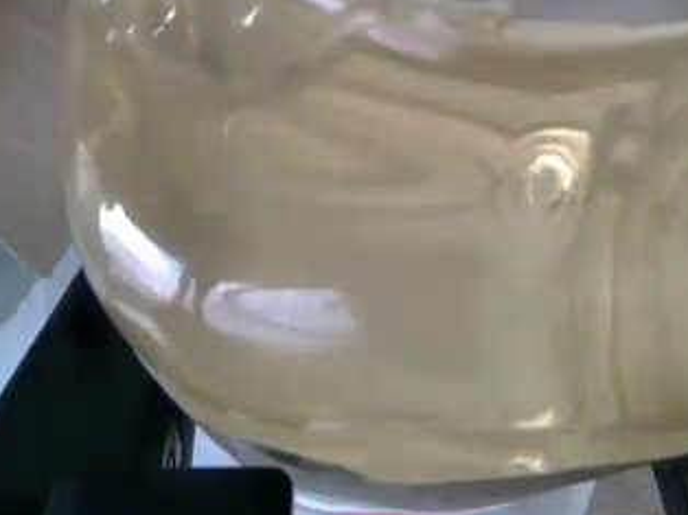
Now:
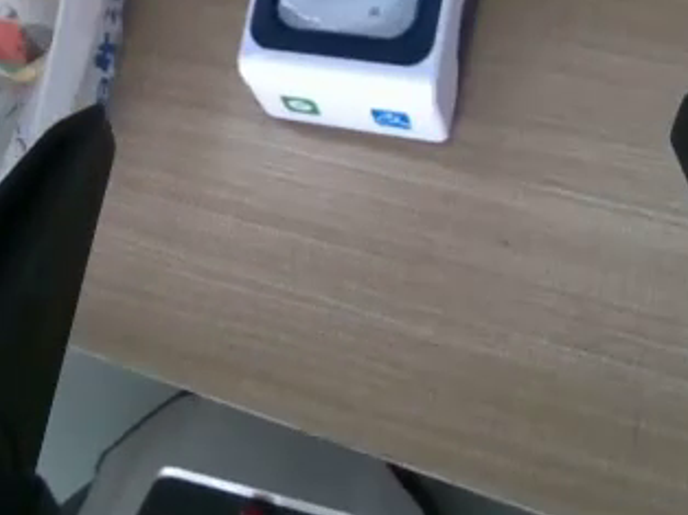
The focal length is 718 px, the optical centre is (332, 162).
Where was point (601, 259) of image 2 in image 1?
out of view
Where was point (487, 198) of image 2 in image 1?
out of view
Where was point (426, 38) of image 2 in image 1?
out of view
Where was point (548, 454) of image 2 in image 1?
out of view
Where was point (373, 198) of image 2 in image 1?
out of view
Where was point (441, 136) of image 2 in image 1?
out of view
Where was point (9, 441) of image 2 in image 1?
on the gripper
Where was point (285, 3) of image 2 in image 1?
out of view
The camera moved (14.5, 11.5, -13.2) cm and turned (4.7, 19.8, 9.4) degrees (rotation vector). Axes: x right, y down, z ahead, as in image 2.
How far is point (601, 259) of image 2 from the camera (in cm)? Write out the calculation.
Same point in image 1: out of view, so can't triangulate
Depth ≈ 32.9 cm
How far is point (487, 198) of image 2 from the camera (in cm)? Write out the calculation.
Same point in image 1: out of view, so can't triangulate
Depth ≈ 35.0 cm
